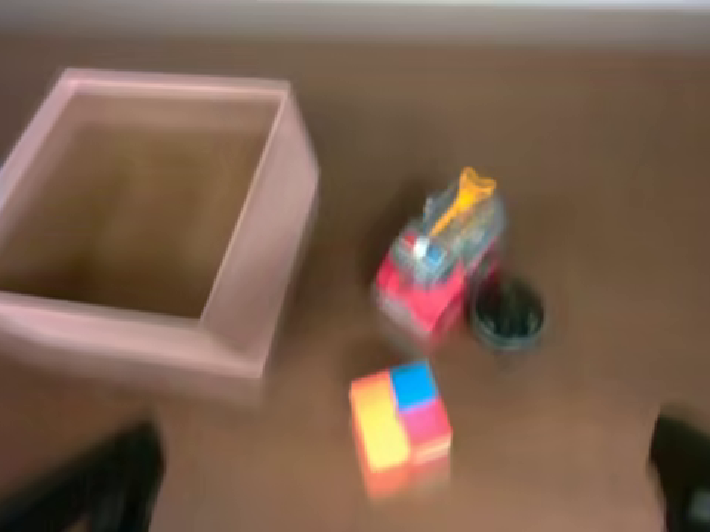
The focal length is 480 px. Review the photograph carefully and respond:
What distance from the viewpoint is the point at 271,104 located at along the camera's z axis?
36.9 cm

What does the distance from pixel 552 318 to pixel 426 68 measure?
28.5 cm

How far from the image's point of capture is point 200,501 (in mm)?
331

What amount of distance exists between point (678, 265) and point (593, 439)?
0.15 metres

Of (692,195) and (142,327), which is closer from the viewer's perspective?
(142,327)

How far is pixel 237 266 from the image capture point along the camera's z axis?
0.994 ft

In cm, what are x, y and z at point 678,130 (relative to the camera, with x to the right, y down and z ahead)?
(28.8, -12.1, 40.1)

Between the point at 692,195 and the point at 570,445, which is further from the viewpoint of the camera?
the point at 692,195

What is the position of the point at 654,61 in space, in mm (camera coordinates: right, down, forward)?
(292, -200, 440)

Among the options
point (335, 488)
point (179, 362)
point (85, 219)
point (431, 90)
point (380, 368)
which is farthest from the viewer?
point (431, 90)

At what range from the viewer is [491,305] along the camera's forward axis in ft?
1.09

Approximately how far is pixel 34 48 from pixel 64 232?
32.5 cm

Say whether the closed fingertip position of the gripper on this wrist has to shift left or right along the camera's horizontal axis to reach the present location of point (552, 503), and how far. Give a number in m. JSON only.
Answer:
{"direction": "right", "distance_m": 0.117}

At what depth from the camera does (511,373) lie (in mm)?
333

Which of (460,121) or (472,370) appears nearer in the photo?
(472,370)

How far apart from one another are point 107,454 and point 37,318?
29.8cm

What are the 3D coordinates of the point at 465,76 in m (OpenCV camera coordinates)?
(0.110, -0.189, 0.467)

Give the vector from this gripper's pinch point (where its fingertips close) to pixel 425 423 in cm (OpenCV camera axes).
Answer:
(3.4, 5.8, 18.4)

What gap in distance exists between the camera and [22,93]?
0.56m

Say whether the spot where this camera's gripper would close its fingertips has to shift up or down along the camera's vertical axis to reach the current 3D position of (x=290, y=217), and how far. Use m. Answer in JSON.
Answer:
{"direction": "up", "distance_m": 0.072}

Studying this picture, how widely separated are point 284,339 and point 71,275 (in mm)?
196

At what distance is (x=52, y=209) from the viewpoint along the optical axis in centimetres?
39.4

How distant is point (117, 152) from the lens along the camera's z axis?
0.46 meters

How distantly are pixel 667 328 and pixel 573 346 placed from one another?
0.07 metres

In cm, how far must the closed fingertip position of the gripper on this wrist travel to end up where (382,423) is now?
19.7

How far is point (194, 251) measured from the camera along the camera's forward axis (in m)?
0.42

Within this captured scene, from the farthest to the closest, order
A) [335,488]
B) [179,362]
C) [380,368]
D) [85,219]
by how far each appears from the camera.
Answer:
[85,219]
[179,362]
[380,368]
[335,488]
